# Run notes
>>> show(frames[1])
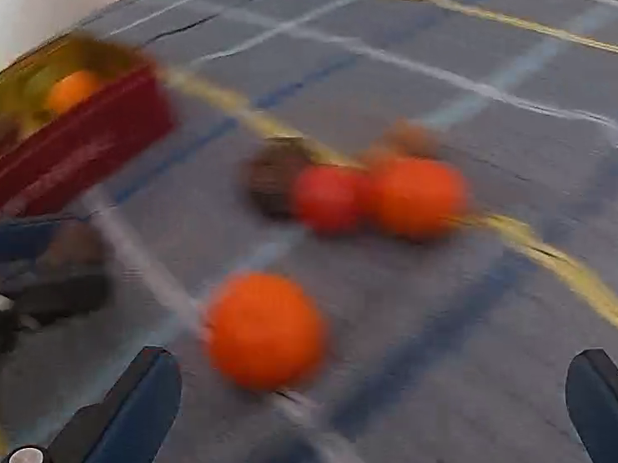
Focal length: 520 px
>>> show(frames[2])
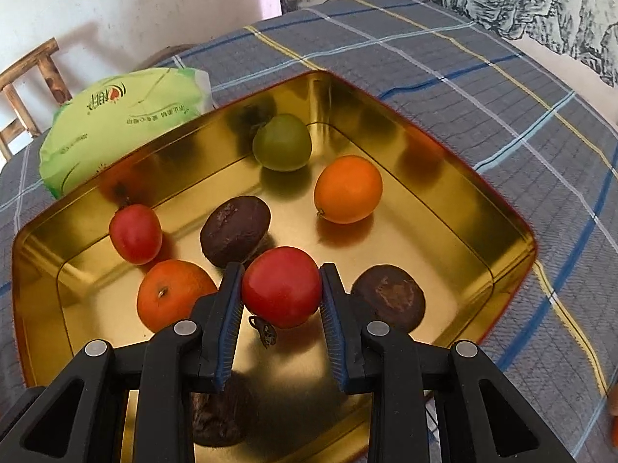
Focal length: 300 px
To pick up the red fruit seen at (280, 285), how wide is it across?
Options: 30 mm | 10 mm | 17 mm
30 mm

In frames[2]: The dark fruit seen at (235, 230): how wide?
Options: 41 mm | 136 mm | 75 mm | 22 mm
41 mm

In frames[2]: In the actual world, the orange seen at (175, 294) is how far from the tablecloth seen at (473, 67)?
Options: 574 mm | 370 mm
370 mm

